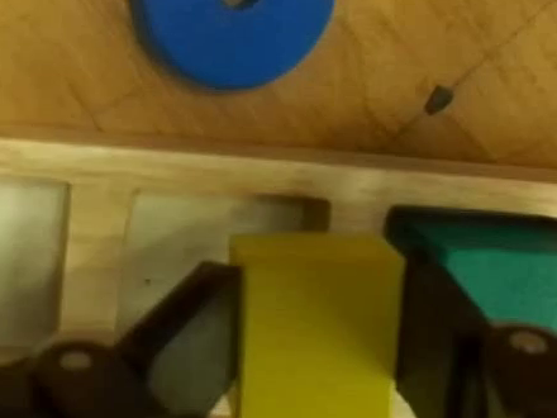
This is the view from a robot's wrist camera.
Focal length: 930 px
More than 31 cm between the camera and the yellow block @ (318, 352)? True or false?
Answer:
False.
Estimate the distance between the camera and the green block @ (520, 270). I need it in cm.
Answer:
18.3
Are the camera and point (212, 271) separated by more than 30 cm? True or false?
Answer:
False.
